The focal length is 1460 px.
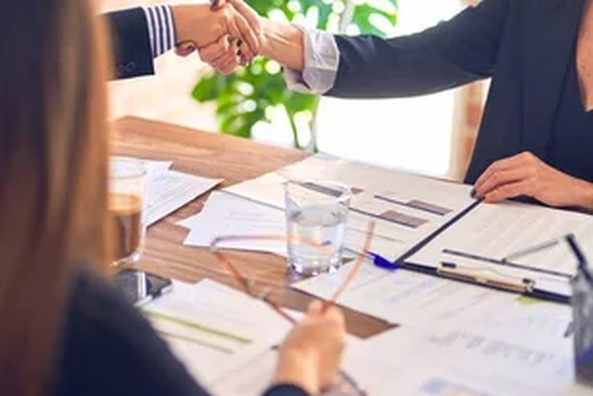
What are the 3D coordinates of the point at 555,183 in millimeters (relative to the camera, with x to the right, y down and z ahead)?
(362, -20, 2056)

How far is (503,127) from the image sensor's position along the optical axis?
240 centimetres

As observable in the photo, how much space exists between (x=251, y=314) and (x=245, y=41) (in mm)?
954

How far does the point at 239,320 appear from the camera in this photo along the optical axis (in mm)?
1595

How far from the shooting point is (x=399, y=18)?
3.37 meters

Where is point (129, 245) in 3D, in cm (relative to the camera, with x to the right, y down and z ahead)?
(-20, 6, 176)

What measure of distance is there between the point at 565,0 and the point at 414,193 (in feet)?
1.68

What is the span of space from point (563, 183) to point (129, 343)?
41.1 inches

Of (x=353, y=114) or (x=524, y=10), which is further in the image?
(x=353, y=114)

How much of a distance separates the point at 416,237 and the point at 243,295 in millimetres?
303

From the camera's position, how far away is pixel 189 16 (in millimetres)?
2442

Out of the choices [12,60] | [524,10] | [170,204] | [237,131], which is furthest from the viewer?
[237,131]

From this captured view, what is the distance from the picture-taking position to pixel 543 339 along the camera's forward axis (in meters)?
1.59

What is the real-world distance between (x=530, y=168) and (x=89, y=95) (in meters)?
1.01

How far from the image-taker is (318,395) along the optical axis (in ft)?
4.65

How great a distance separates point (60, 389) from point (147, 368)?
0.07 m

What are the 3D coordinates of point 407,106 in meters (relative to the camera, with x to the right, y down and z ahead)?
(0.28, -0.23, 3.71)

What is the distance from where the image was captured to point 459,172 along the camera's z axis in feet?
11.7

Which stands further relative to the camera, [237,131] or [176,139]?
[237,131]

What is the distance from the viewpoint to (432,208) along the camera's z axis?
1996mm

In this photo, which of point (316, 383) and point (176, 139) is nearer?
point (316, 383)

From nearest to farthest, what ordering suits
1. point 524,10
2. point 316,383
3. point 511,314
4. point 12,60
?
point 12,60 < point 316,383 < point 511,314 < point 524,10

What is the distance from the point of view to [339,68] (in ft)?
8.06
